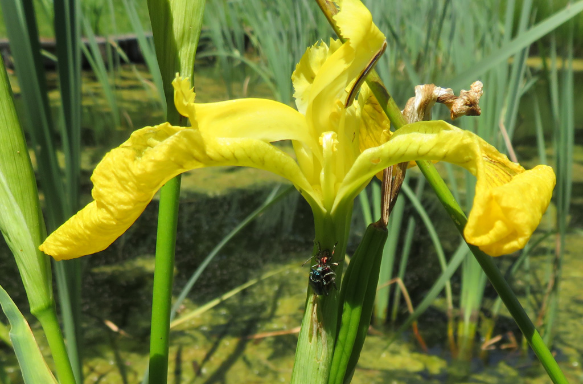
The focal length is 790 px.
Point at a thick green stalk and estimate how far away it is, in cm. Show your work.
Pixel: (163, 280)
Endpoints: (156, 383), (170, 180)
Apparent size = √((170 − 156)² + (383 − 180)²) = 203 px
Actual size ≈ 4.0 cm
Distance from the camera = focal length × actual size / apparent size = 790 × 4.0 / 203 = 15.6 cm
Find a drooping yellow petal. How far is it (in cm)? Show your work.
Pixel: (150, 174)
Endpoints: (42, 244), (269, 144)
Apparent size = √((269 − 42)² + (244 − 144)²) = 248 px
Actual size ≈ 4.2 cm
Distance from the camera = focal length × actual size / apparent size = 790 × 4.2 / 248 = 13.4 cm
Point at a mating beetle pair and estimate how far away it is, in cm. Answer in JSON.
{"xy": [323, 272], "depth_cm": 14.4}
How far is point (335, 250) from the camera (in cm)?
15.0
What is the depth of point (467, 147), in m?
0.131
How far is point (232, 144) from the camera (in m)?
0.138
